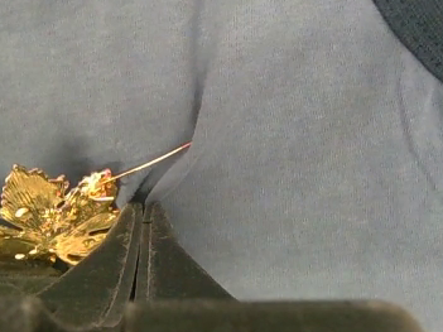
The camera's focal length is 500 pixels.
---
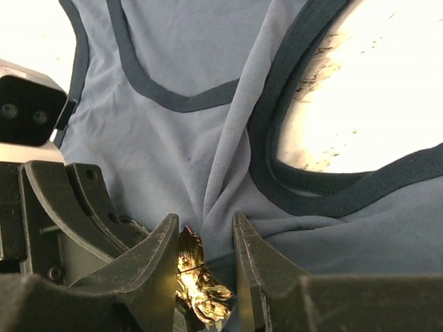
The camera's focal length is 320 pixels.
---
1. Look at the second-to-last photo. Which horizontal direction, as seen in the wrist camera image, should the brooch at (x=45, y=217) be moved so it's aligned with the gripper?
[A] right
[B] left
[A] right
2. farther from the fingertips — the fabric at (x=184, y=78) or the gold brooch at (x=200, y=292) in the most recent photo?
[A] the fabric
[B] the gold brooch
[A] the fabric
